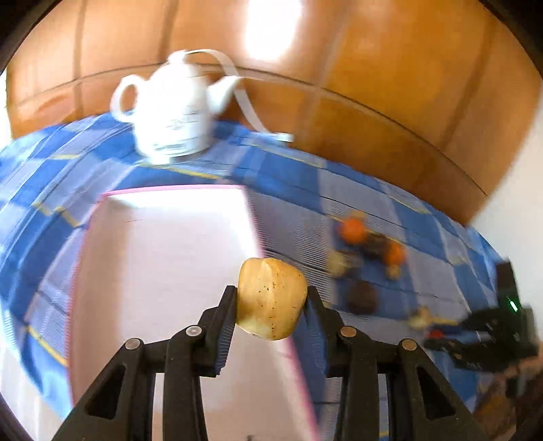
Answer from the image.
The distance separating the white kettle at [170, 112] and the pink-edged white tray at [163, 258] is roughly 22 cm.
The estimated depth of point [122, 122] from the camera is 40 cm.
Straight-line distance, point [98, 219] to the yellow fruit at [269, 302]: 23 cm.
The Euclidean distance from point [265, 309] to point [122, 122] measures 61 cm.
